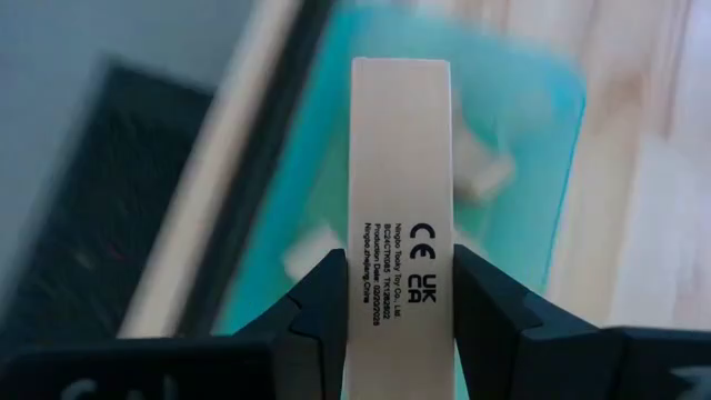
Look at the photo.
**How far are the plain tan wooden bar at (400, 200) and point (240, 208) from each other?**
Roughly 5.3 inches.

**Depth reading at the plain tan wooden bar at (400, 200)?**
Its depth is about 3.8 inches.

**Which sits in front relative to the camera, point (240, 208) or point (147, 131)?**
The closer one is point (240, 208).

**Tell me the distance from the viewpoint to point (400, 221).**
Roughly 3.7 inches.

